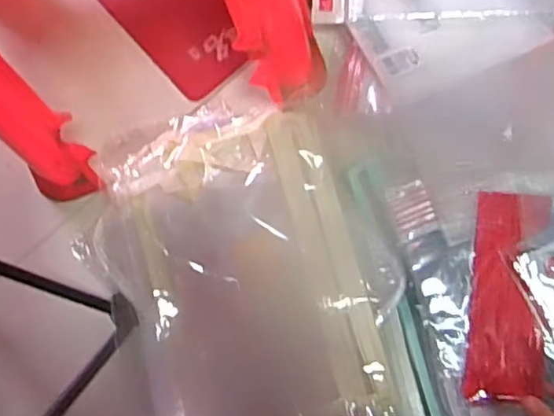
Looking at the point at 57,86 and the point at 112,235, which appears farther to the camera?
the point at 57,86

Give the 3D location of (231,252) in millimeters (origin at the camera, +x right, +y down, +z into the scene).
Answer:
(-53, 52, 715)

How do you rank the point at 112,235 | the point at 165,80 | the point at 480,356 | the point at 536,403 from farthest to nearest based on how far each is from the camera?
the point at 165,80 → the point at 112,235 → the point at 480,356 → the point at 536,403

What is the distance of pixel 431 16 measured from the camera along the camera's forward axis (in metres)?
0.760

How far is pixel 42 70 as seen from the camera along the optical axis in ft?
2.748

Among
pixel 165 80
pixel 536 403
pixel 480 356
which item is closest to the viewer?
pixel 536 403

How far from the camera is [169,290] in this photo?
2.358ft

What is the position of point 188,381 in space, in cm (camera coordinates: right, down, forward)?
(-10.1, 19.7, 70.3)

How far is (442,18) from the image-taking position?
766 mm

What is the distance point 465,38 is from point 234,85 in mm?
296

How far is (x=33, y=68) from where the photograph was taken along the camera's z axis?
2.754ft

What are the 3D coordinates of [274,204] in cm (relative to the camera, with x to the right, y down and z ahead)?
(-0.3, -0.4, 71.4)

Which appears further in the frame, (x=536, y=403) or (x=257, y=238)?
(x=257, y=238)

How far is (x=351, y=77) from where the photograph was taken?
76.3 cm

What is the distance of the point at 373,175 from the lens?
2.402ft

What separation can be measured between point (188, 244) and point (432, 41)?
15.11 inches

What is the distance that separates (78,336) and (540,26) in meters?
0.685

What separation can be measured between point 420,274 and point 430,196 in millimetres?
89

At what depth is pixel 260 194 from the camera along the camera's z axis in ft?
2.332

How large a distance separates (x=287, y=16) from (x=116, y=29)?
0.290 metres

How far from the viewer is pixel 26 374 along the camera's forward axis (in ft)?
2.512

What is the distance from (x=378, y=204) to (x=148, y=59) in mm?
363
